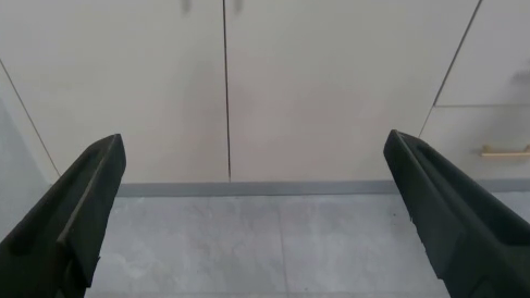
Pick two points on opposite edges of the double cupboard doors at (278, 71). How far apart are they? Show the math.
True span ≈ 81.0 cm
Edge pixels: (8, 71), (445, 71)
Span in the image = 445 − 8 = 437 px
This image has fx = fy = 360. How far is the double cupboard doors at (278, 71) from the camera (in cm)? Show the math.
Depth = focal length × true span / span in the image = 360 × 81.0 / 437 = 66.7 cm
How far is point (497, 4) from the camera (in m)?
0.58
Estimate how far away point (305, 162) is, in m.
0.84
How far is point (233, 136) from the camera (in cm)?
77.4
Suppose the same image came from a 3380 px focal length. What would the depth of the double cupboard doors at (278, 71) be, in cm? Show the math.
Depth = focal length × true span / span in the image = 3380 × 81.0 / 437 = 626.5 cm
